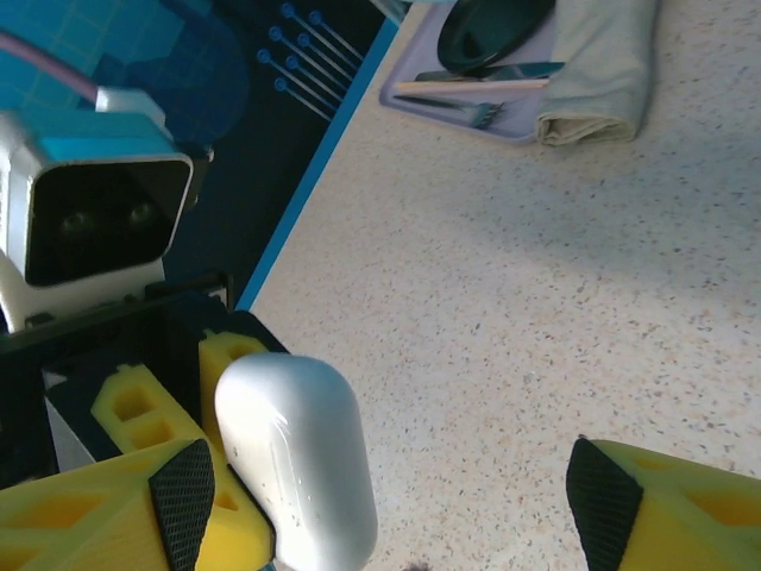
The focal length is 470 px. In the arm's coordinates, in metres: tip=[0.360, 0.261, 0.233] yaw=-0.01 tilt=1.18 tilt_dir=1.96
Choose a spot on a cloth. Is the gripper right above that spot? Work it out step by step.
Cloth: at (596, 98)
Spot straight below the gripper: (701, 530)
Offset right in the image ≈ 0.033 m (measured parallel to the ground, though from here the point appears left of the landing spot)
Offset up in the image ≈ 0.269 m
Image right, in the arm's axes = (cos(yaw), sin(yaw)) = (cos(-0.01), sin(-0.01)) = (1.000, -0.010)
Image up, in the arm's axes = (-sin(yaw), cos(yaw)) = (0.010, 1.000)
Move = offset right × image right + offset up × image up = 0.033 × (1.000, -0.010) + 0.269 × (0.010, 1.000) = (0.036, 0.269) m
Target = tip + move = (0.360, 0.261) + (0.036, 0.269) = (0.396, 0.530) m
Distance to move = √(0.036² + 0.269²) = 0.271 m
Lined up (within 0.02 m)? 0.271 ≥ 0.02, so no
